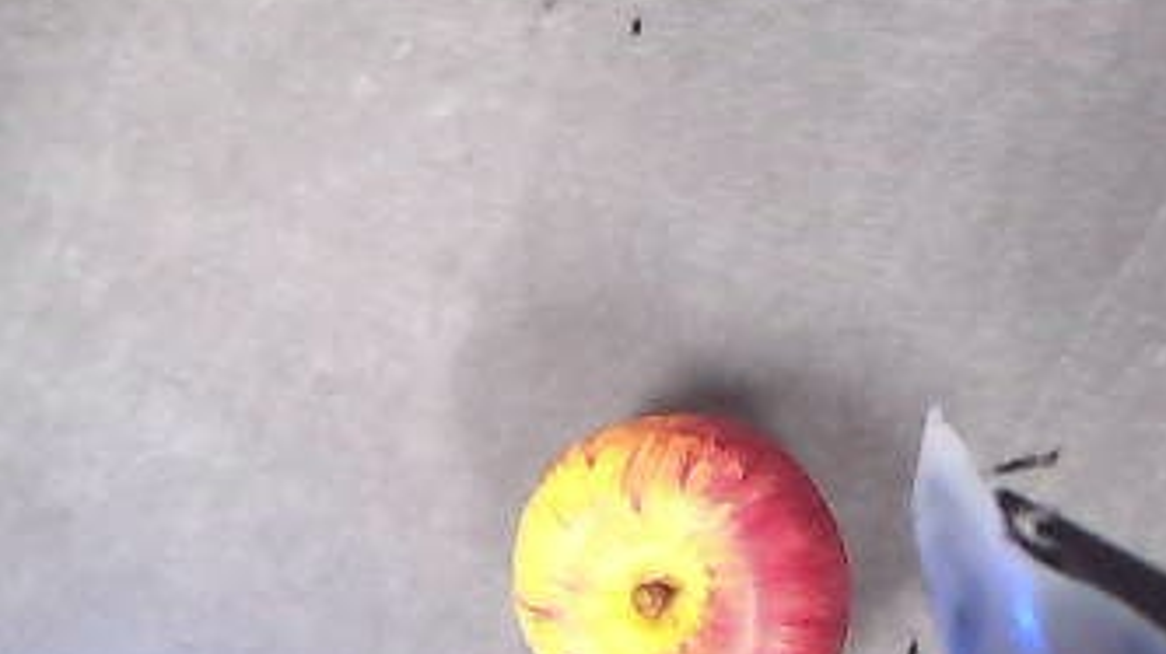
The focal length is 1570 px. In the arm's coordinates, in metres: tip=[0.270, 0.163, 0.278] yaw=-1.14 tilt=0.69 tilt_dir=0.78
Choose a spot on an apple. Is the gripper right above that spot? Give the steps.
Apple: pixel (684, 575)
Going straight down, the gripper lands at: (670, 590)
Offset right in the image ≈ 0.008 m
Offset up in the image ≈ 0.002 m
Image right, in the arm's axes = (cos(yaw), sin(yaw)) = (cos(-1.14), sin(-1.14)) = (0.418, -0.909)
Image up, in the arm's axes = (-sin(yaw), cos(yaw)) = (0.909, 0.418)
Move = offset right × image right + offset up × image up = 0.008 × (0.418, -0.909) + 0.002 × (0.909, 0.418) = (0.005, -0.006) m
Target = tip + move = (0.270, 0.163) + (0.005, -0.006) = (0.275, 0.157) m
Length of the move = √(0.005² + (-0.006)²) = 0.008 m
Lined up (within 0.02 m)? 0.008 < 0.02, so yes
